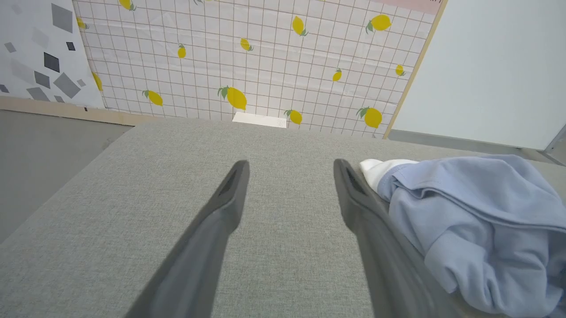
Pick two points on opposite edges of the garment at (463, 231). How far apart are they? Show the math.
Real size: about 12.9 cm
Edge pixels: (463, 157), (463, 296)
Size in pixels = 296 - 157 = 139 px
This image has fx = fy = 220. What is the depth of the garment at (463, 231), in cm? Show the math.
Depth = focal length * real size / size in pixels = 220 * 12.9 / 139 = 20.4 cm
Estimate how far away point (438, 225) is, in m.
0.20
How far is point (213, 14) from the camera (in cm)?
69.5
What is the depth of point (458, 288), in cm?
19.1
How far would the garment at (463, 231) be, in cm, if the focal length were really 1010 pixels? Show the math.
Depth = focal length * real size / size in pixels = 1010 * 12.9 / 139 = 93.7 cm
